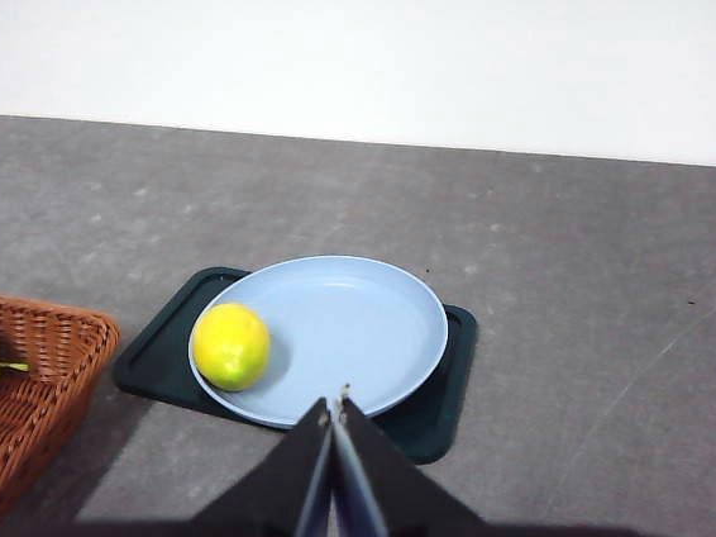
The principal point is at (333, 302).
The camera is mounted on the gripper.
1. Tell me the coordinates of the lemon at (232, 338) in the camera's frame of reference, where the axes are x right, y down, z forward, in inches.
(-2.8, 1.0, 15.6)
